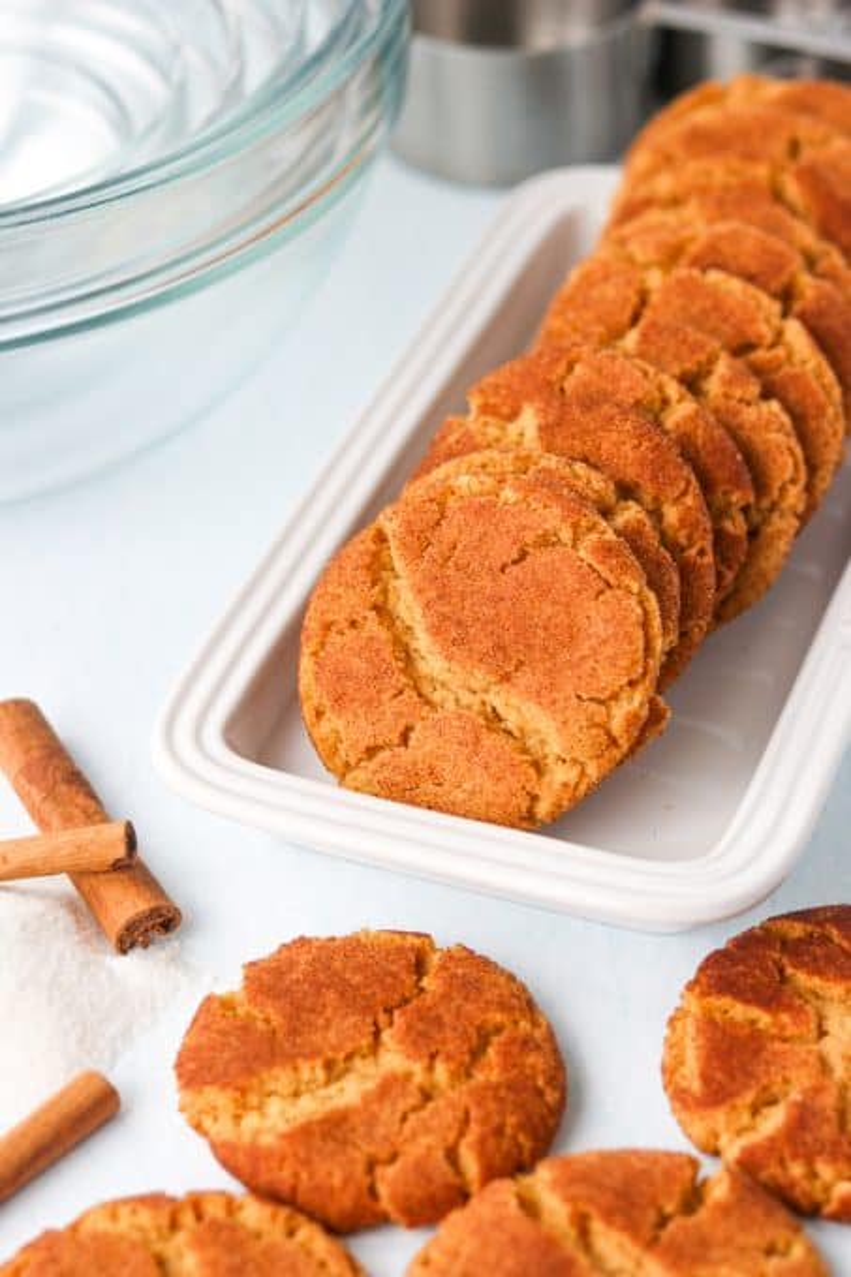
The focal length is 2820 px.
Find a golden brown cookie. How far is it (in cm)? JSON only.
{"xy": [618, 1225], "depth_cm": 50.3}
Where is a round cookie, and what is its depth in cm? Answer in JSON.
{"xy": [372, 1078], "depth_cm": 53.1}
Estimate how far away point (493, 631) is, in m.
0.576
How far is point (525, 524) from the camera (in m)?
0.582
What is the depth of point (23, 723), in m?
0.615
